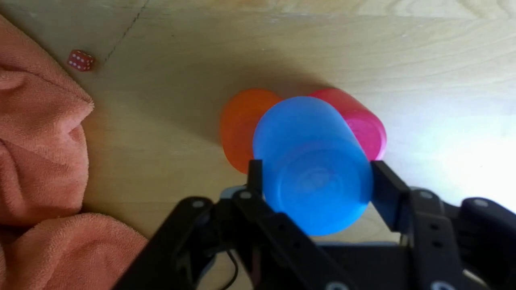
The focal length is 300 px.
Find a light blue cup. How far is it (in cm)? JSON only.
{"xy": [317, 174], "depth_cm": 14.8}
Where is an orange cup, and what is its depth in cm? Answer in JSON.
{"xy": [253, 101], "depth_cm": 25.4}
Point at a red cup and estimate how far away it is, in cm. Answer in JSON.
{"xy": [364, 123], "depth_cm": 23.0}
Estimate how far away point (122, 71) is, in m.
0.293
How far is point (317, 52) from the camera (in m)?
0.297
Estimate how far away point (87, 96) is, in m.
0.288
